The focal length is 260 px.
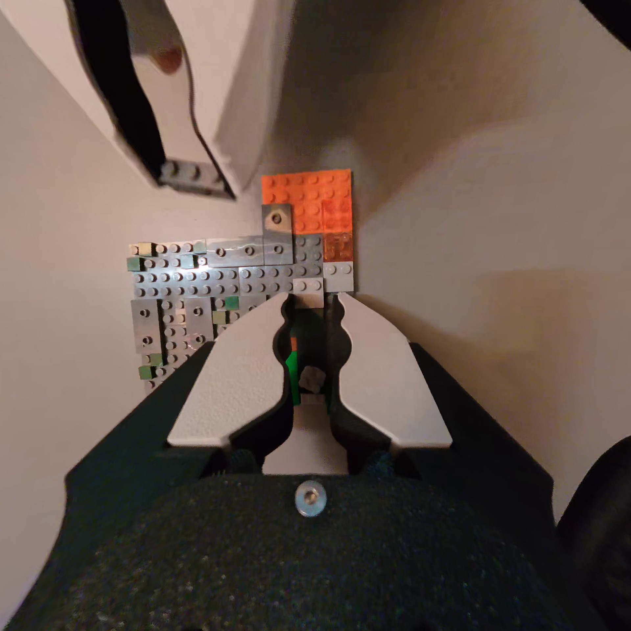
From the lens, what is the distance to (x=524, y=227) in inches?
5.43

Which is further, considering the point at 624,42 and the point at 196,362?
the point at 624,42

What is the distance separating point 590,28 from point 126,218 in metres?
0.26

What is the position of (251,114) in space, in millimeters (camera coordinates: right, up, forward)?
(-17, 53, 70)

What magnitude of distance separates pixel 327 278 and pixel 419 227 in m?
0.06

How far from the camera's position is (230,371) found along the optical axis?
8.1cm

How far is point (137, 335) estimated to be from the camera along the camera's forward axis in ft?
0.51

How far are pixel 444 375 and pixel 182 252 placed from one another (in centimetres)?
14.7

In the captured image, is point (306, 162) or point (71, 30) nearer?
point (71, 30)

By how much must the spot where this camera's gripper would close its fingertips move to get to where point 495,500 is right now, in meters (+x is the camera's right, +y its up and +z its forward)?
(0.037, -0.046, -0.091)

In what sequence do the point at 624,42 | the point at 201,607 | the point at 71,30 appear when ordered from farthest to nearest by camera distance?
the point at 624,42 → the point at 71,30 → the point at 201,607

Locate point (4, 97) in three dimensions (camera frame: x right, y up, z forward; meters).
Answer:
(-0.182, 0.128, 0.155)

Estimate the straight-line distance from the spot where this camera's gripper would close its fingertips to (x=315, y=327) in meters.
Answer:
0.02

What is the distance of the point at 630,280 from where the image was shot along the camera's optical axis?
0.14m

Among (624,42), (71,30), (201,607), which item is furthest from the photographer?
(624,42)

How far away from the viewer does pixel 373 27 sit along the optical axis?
134 millimetres

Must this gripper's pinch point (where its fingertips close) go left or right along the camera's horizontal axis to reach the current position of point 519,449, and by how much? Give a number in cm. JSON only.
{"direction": "right", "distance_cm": 4.9}

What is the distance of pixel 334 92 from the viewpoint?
139 mm

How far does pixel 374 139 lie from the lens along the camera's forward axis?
0.14m

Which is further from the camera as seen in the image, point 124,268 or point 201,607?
point 124,268

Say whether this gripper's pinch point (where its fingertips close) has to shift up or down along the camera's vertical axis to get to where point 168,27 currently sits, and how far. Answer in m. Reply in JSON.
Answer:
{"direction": "up", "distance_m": 0.087}

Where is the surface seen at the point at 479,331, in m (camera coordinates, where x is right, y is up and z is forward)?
(0.090, -0.009, 0.145)

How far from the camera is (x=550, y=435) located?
14.7cm

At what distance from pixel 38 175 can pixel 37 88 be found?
0.157ft

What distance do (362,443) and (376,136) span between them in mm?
148

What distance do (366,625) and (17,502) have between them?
0.27 m

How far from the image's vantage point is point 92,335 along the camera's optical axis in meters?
0.17
